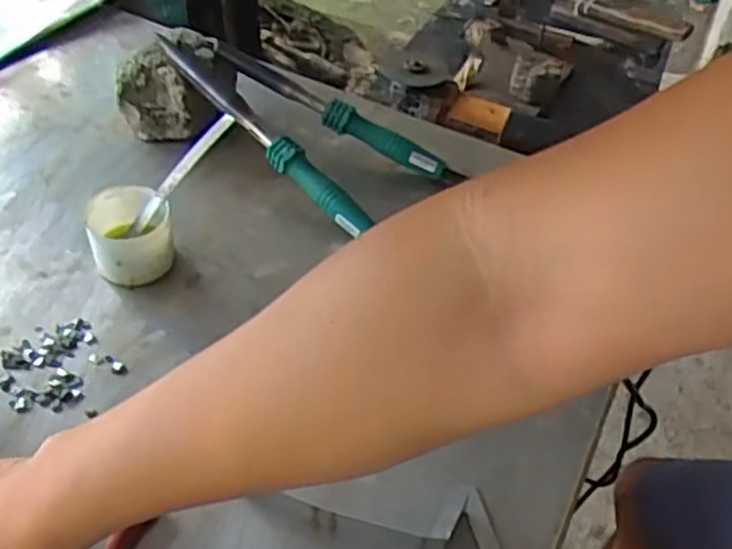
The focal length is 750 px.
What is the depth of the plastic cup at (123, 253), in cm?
60.2
